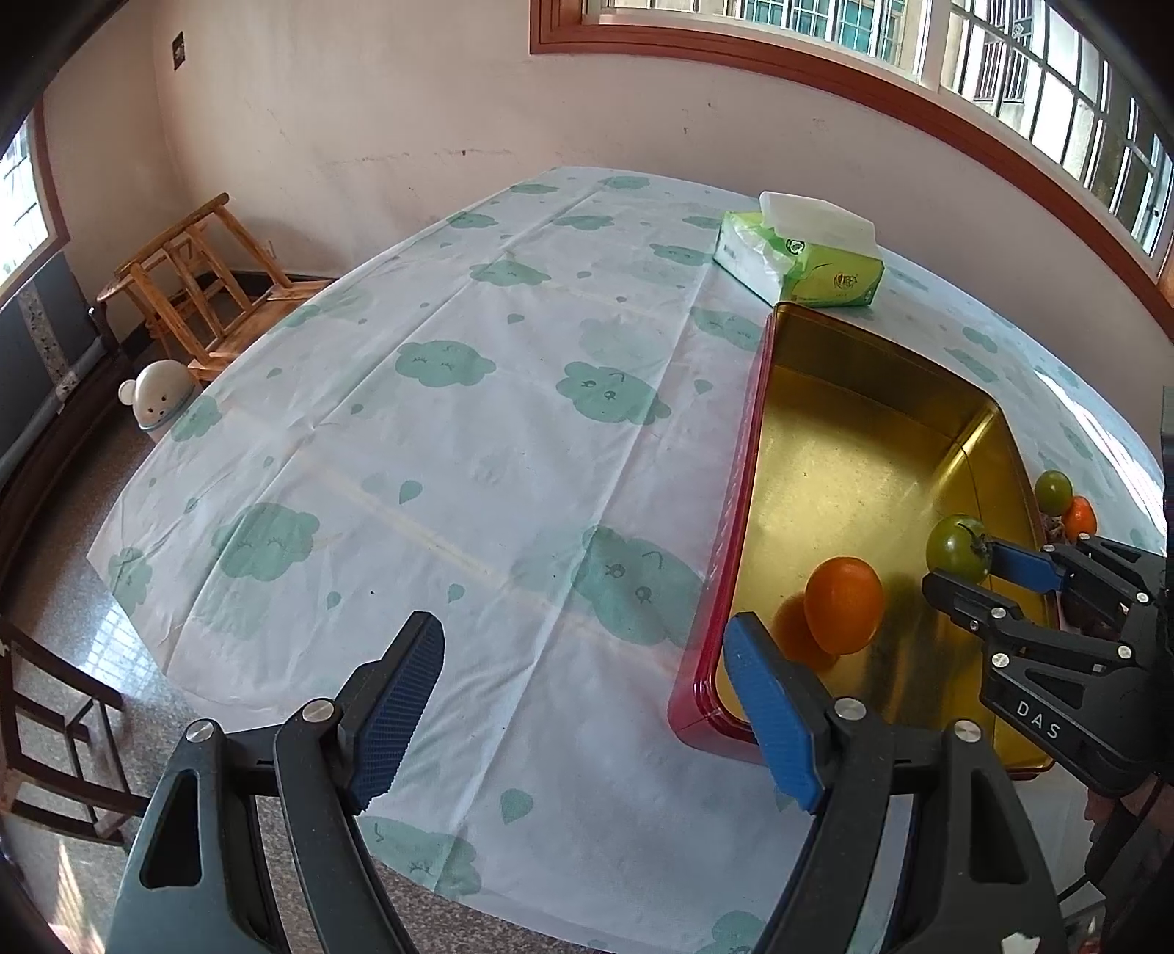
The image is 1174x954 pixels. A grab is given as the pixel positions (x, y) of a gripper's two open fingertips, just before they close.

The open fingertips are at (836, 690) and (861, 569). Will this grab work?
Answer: Yes

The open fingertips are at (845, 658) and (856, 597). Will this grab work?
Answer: No

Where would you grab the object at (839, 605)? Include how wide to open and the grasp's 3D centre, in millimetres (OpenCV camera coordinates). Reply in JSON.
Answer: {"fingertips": [[792, 561], [867, 671]], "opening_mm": 60, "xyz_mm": [104, 49, 165]}

